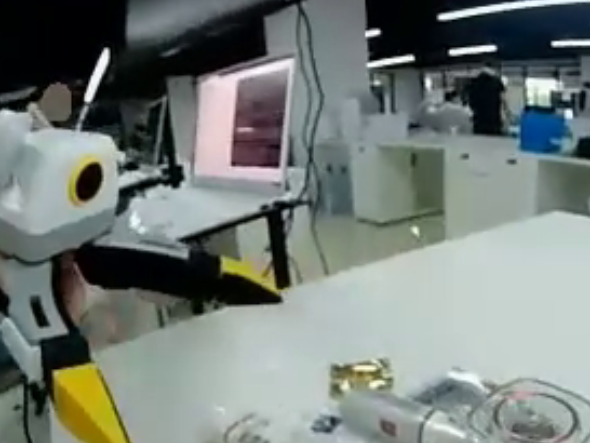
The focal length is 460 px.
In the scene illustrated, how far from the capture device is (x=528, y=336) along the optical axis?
0.48 metres

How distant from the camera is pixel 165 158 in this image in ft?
4.95

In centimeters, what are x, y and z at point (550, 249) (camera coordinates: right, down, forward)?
(48.4, 4.1, 78.0)

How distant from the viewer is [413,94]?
528.2cm

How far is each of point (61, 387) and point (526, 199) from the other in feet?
8.74

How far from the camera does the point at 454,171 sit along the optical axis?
2870 millimetres

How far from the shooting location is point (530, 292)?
0.59 metres

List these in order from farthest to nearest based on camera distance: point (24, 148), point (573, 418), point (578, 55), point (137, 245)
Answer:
point (578, 55), point (137, 245), point (24, 148), point (573, 418)

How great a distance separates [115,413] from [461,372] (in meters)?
0.36

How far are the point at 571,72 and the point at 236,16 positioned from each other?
17.982 feet

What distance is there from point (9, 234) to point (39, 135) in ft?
0.19

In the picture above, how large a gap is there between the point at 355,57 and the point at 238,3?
428.8 centimetres

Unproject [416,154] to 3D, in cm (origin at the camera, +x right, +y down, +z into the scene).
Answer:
(100.6, -58.9, 378.6)

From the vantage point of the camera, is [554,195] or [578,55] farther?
[578,55]

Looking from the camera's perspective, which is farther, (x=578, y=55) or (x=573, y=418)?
(x=578, y=55)

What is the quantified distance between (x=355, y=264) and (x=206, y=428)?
2561 mm

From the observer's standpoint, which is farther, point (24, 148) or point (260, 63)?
point (260, 63)

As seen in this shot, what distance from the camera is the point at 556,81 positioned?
15.758ft

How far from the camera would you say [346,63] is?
461.8cm

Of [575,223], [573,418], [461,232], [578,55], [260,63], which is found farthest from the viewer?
[578,55]

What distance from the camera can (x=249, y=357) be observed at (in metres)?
0.52

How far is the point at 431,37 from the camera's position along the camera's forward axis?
5140mm

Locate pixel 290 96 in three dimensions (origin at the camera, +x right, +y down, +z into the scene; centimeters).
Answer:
(-1.2, -20.7, 73.7)
